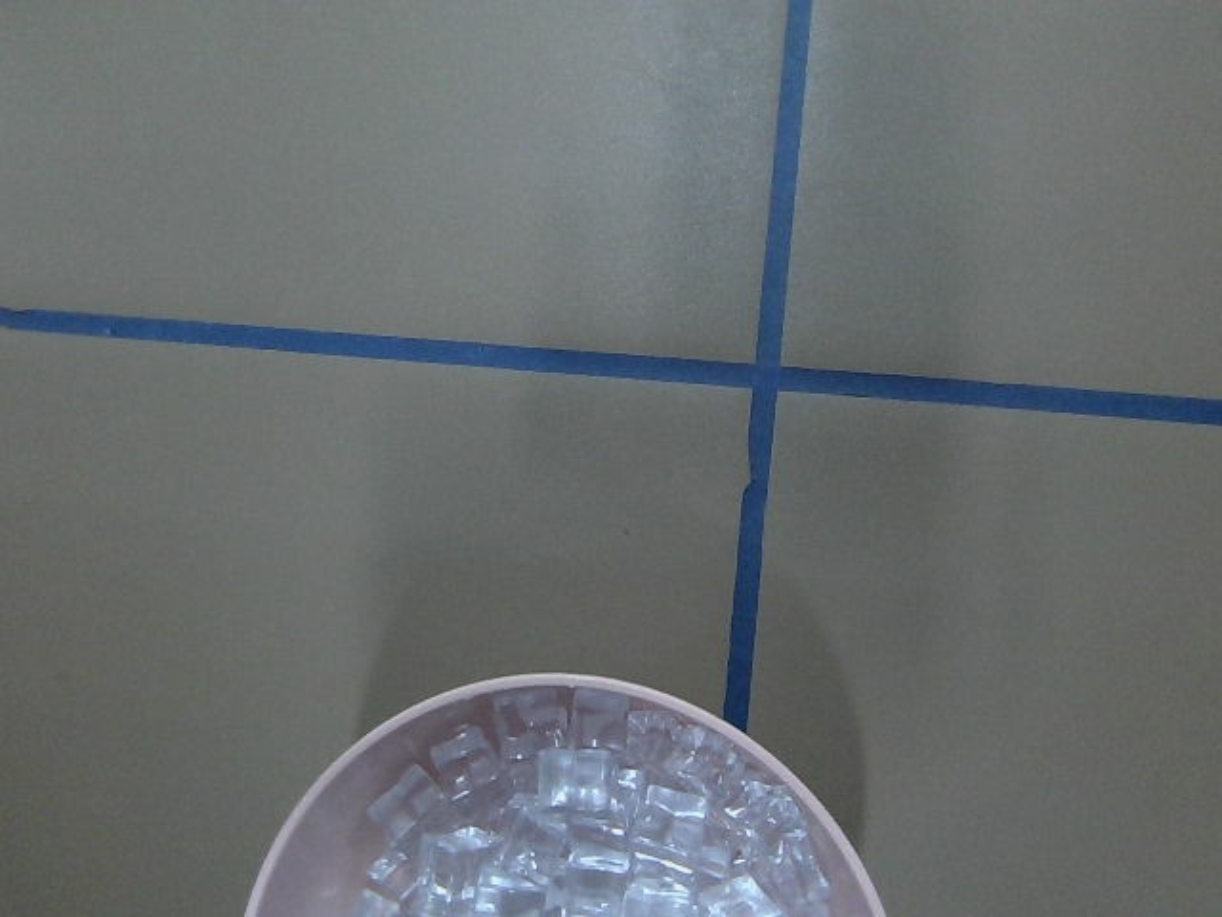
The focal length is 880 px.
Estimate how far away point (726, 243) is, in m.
0.37
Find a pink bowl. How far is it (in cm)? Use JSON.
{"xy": [312, 877], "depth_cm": 29.4}
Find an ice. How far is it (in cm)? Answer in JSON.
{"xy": [575, 778], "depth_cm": 28.8}
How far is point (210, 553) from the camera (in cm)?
38.1
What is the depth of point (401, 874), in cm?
31.3
